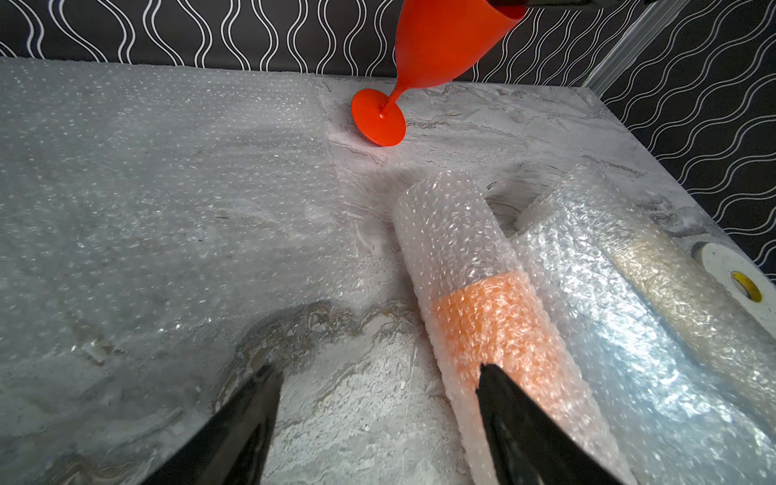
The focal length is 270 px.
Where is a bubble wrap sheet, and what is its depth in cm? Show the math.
Pixel: (486, 319)
Endpoints: (442, 375), (549, 320)
Size in pixels = √((549 − 442)² + (375 − 320)²) = 120 px
Physical size ≈ 8.3 cm
Distance from the camera = focal length × physical size / size in pixels = 270 × 8.3 / 120 = 18.7 cm
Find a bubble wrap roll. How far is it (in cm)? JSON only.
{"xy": [639, 248], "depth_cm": 25.1}
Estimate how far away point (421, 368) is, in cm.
23.3
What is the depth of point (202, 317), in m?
0.21
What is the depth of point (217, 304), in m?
0.22
